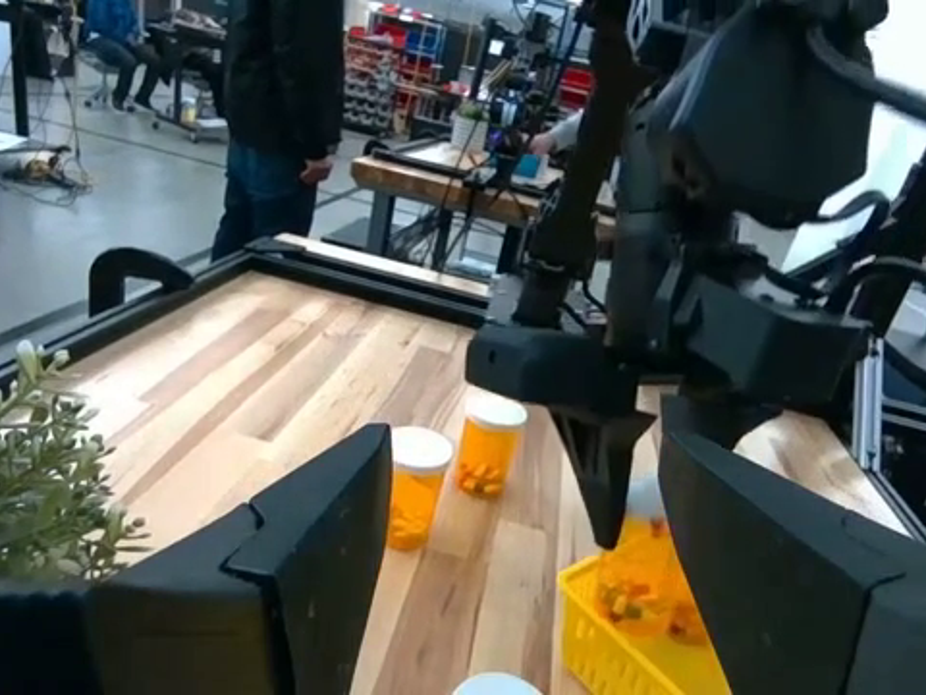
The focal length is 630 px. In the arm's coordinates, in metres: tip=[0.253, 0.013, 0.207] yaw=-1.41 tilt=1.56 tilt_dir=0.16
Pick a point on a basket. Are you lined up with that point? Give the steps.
Basket: at (622, 665)
Going straight down, the gripper lands: below the image
Gap right in the image ~ 0.096 m
Gap up in the image ~ 0.130 m
Image right, in the arm's axes = (cos(yaw), sin(yaw)) = (cos(-1.41), sin(-1.41)) = (0.160, -0.987)
Image up, in the arm's axes = (-sin(yaw), cos(yaw)) = (0.987, 0.160)
Move = gap right * image right + gap up * image up = 0.096 * (0.160, -0.987) + 0.130 * (0.987, 0.160) = (0.144, -0.074) m
New position = tip + move = (0.253, 0.013) + (0.144, -0.074) = (0.397, -0.061) m
Distance to move = sqrt(0.144**2 + (-0.074)**2) = 0.162 m
Lined up (within 0.02 m)? 0.162 >= 0.02, so no
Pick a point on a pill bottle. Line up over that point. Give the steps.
Pill bottle: at (421, 444)
Going straight down, the gripper lands: below the image
Gap right in the image ~ -0.018 m
Gap up in the image ~ 0.247 m
Image right, in the arm's axes = (cos(yaw), sin(yaw)) = (cos(-1.41), sin(-1.41)) = (0.160, -0.987)
Image up, in the arm's axes = (-sin(yaw), cos(yaw)) = (0.987, 0.160)
Move = gap right * image right + gap up * image up = -0.018 * (0.160, -0.987) + 0.247 * (0.987, 0.160) = (0.241, 0.057) m
New position = tip + move = (0.253, 0.013) + (0.241, 0.057) = (0.494, 0.070) m
Distance to move = sqrt(0.241**2 + 0.057**2) = 0.248 m
Lined up to begin with (within 0.02 m)? 0.248 >= 0.02, so no
